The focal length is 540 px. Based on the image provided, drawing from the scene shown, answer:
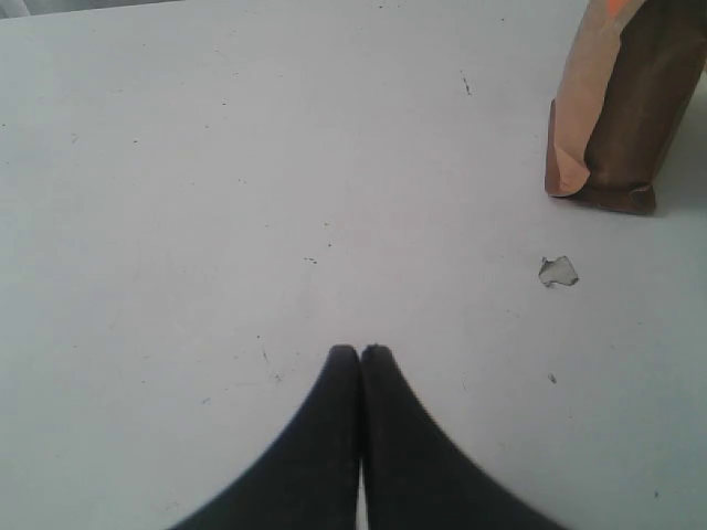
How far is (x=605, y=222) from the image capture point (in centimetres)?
32.1

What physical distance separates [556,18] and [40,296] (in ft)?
1.63

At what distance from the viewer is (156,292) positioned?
1.005ft

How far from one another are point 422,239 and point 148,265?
0.534 feet

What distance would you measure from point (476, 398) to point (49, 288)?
0.798 feet

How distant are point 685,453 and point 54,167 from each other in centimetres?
42.1

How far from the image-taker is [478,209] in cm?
33.7

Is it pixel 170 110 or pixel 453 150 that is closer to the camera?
pixel 453 150

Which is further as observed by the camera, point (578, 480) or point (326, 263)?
point (326, 263)

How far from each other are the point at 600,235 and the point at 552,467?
0.15 m

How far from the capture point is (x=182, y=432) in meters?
0.24

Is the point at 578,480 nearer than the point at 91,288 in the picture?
Yes

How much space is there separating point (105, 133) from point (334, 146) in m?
0.19

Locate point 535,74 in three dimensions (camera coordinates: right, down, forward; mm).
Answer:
(152, -137, 453)

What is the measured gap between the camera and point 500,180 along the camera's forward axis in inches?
14.02

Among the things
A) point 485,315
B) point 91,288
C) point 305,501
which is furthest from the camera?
point 91,288

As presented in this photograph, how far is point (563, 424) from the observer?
23.1cm

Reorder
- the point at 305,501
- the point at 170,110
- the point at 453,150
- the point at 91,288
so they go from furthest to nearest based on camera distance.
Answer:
the point at 170,110, the point at 453,150, the point at 91,288, the point at 305,501

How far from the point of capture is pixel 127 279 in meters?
0.32

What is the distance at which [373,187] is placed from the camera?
0.36 meters

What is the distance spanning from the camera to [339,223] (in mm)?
337

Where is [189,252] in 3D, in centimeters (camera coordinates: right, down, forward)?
(-9.7, 0.7, 32.8)

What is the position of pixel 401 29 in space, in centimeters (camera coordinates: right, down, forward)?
(4.9, -20.7, 53.6)
